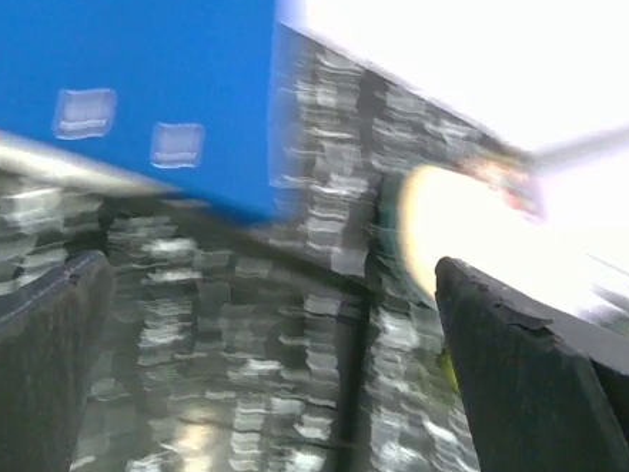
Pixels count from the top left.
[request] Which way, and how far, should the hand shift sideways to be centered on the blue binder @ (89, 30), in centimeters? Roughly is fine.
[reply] Close to 16 cm left.
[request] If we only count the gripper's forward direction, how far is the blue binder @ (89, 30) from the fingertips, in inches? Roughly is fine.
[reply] It's 12 in.
